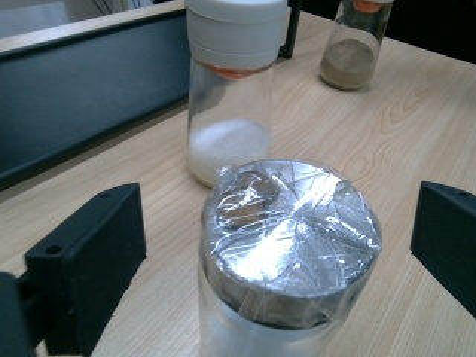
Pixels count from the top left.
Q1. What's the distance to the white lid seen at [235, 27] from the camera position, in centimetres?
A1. 16.3 centimetres

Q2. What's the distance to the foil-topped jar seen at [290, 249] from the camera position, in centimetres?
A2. 9.0 centimetres

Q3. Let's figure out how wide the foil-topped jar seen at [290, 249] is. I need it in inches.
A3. 2.0 inches

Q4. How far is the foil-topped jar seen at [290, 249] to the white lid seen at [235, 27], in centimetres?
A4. 12.2 centimetres

